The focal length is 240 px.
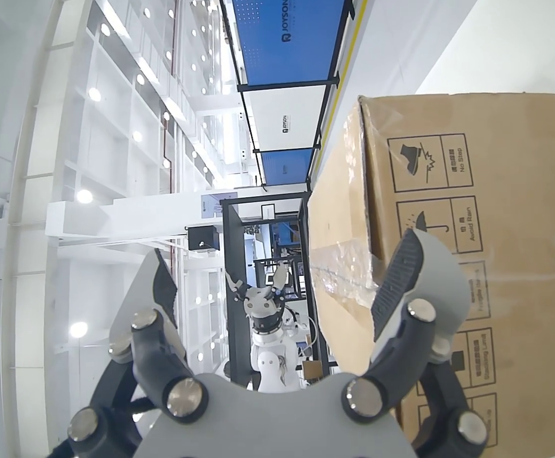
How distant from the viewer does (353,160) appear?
0.162 metres

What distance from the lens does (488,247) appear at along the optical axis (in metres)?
0.131

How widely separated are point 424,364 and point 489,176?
0.130 meters

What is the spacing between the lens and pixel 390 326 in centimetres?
7.7

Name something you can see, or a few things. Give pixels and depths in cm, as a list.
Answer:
- box (474, 268): 13.1 cm

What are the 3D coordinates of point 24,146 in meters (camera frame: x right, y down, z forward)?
(-2.914, -0.942, 2.658)

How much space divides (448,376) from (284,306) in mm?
457

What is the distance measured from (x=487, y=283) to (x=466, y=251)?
2.2 cm

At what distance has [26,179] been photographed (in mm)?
2669

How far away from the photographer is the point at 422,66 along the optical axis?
3.591 ft

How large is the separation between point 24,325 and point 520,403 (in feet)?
12.363

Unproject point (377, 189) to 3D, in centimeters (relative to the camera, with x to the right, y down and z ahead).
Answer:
(5.9, -2.2, 13.9)

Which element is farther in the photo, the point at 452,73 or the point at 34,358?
the point at 34,358

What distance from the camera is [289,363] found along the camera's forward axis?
52.3 cm

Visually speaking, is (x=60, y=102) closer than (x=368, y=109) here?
No

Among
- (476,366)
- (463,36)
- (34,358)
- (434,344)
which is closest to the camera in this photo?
(434,344)

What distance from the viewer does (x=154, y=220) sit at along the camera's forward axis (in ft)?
12.015

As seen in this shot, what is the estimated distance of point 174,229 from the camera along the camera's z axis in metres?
3.645
